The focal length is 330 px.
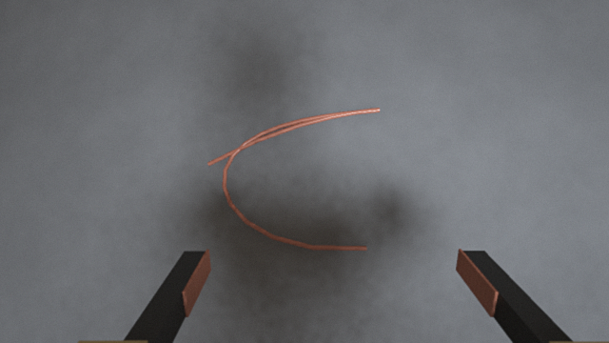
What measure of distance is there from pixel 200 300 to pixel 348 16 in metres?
0.271

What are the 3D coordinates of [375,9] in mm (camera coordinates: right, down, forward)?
(63, -144, 292)

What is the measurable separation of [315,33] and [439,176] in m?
0.164

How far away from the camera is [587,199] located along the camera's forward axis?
0.233 meters

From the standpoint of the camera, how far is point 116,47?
12.92 inches

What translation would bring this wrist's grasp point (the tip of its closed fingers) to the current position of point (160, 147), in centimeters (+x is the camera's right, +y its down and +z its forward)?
(-14.1, -5.8, 15.8)

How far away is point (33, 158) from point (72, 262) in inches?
4.40

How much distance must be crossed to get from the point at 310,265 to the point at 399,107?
14.5 cm

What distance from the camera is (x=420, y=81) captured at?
0.271 metres

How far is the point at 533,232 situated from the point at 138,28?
38.8cm

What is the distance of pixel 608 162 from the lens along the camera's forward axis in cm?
23.6

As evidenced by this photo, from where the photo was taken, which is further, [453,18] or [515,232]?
[453,18]

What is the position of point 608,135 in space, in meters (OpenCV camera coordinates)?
(0.221, -0.026, 0.240)

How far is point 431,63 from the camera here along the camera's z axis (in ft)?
0.896

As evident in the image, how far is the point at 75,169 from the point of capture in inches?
11.99

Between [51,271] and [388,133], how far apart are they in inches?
12.20

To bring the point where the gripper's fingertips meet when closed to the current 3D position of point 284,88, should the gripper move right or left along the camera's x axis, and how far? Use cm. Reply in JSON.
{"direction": "left", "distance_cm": 2.9}

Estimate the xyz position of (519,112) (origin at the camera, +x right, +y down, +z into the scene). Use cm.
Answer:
(16.5, -4.5, 25.3)

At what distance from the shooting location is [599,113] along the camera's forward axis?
0.801 feet

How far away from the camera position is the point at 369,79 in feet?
0.913

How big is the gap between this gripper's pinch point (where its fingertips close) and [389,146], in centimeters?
14.9

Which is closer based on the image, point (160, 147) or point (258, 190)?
point (258, 190)

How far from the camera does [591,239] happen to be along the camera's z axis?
22.7 cm
